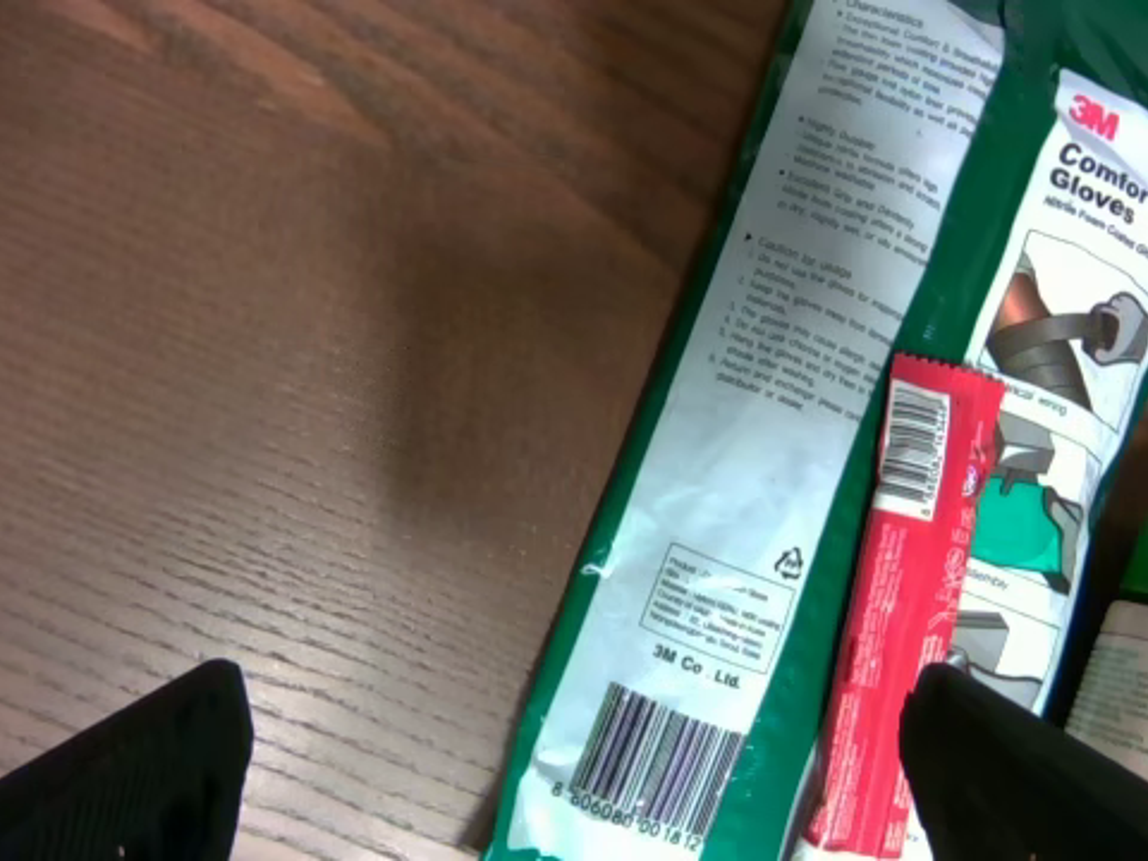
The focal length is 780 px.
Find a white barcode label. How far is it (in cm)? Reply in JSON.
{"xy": [917, 405], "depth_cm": 19.5}
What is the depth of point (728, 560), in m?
0.192
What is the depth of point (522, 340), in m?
0.198
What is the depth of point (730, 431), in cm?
19.3
